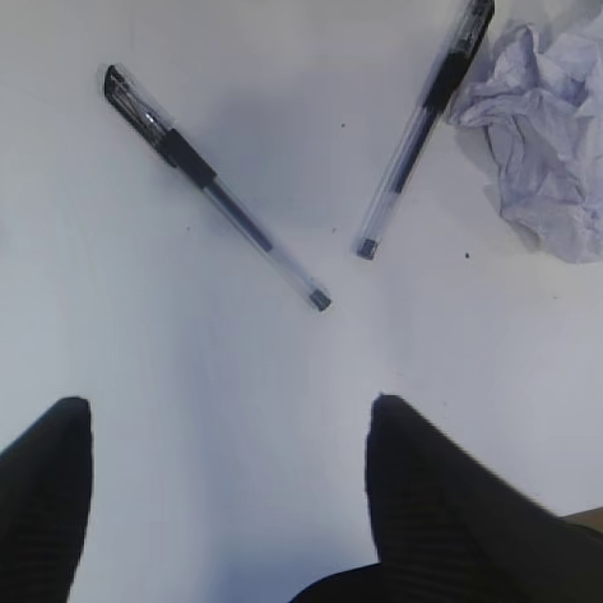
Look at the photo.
**How far is the pen at (124, 92) from where the picture was taken? (in mm) Reply in plain English.**
289mm or so.

**Give me the fingertip distance to the paper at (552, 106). (in mm) Reply in plain English.**
About 243mm straight-line.

**The gripper should point straight at the pen at (124, 92). How far must it move in each in-plane direction? (in mm) Reply in plain English.**
Needs 48mm left and 48mm up to point at the pen at (124, 92).

